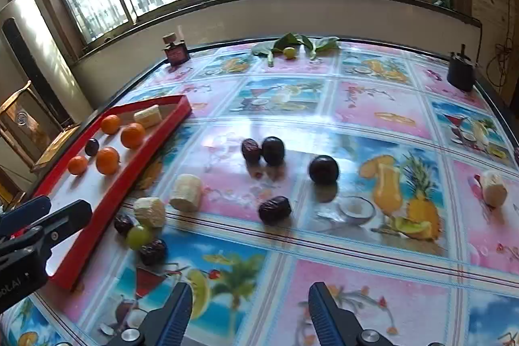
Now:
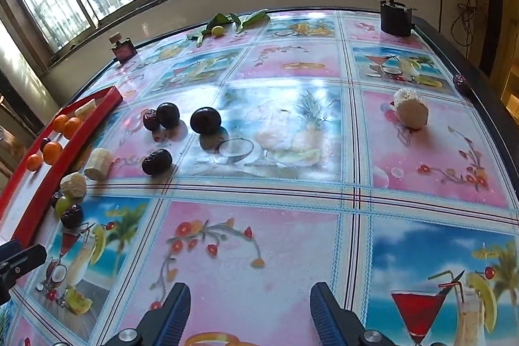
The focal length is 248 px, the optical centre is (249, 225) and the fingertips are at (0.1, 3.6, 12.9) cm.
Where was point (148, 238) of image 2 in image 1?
[274, 298]
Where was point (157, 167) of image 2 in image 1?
[276, 216]
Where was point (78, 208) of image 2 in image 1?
[163, 244]
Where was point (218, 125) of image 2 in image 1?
[336, 177]
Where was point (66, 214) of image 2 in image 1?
[148, 250]
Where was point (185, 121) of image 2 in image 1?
[289, 161]
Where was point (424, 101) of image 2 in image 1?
[505, 186]
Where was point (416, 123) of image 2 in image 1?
[496, 203]
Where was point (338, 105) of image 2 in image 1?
[437, 174]
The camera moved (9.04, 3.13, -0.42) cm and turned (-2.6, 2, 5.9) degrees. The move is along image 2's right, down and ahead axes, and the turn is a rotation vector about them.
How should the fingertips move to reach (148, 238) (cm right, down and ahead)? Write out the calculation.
Same point in image 1: (274, 298)
Lens distortion: small
With the camera's turn undone = (274, 298) rotated by (2.6, -2, -5.9) degrees = (272, 283)
Shift in x = 272 - 148 = 124 px
Pixels from centre = 272 - 249 = 23 px
Depth = (focal length * move right - pixels from centre * move ahead) / shift = (248 * 9.04 - 23 * (-0.42)) / 124 = (2241.92 - (-9.66)) / 124 = 2251.58 / 124 = 18.2 cm
Right of the camera ≈ -7.8 cm
Down from the camera ≈ 1.0 cm
From the fingertips = (right, down, depth) - fingertips = (-7.8, 1.0, 18.2) - (0.1, 3.6, 12.9) = (-7.9, -2.6, 5.3) cm
Would closing now pinch that exact spot? no
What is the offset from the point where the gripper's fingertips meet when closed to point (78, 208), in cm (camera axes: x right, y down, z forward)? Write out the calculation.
Same point in image 1: (163, 244)
Lens distortion: too large to triangulate
Depth ≈ 20.0 cm
Right of the camera ≈ -16.7 cm
Down from the camera ≈ -1.7 cm
From the fingertips = (right, down, depth) - fingertips = (-16.7, -1.7, 20.0) - (0.1, 3.6, 12.9) = (-16.8, -5.3, 7.1) cm
Would closing now pinch that exact spot? no
